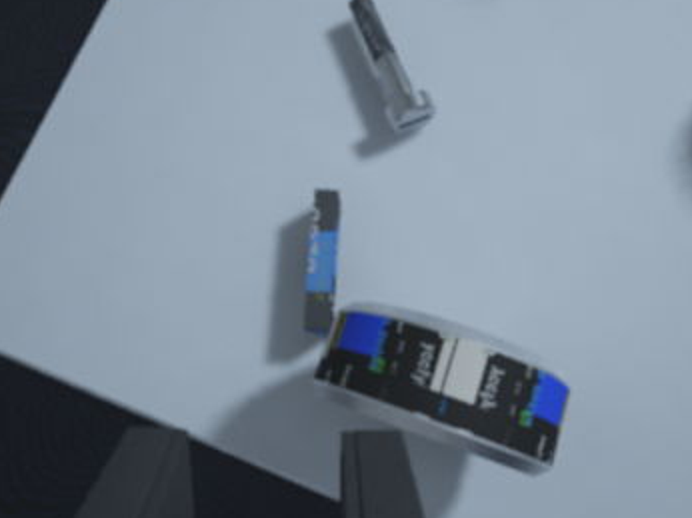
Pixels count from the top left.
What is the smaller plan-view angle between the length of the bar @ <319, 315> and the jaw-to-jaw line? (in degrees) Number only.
86
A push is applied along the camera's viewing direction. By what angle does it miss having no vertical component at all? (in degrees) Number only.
75
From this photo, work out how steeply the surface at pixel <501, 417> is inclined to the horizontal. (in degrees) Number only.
24
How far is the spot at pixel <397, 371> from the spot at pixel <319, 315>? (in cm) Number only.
7.6
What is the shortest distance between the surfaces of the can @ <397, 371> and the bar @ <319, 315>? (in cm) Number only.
1.0
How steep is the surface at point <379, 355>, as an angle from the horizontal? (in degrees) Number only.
30
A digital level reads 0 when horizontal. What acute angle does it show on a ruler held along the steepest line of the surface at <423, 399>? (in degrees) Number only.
7
